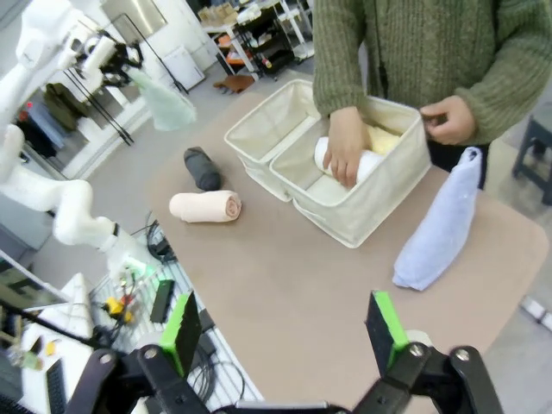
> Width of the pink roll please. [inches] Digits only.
3.0
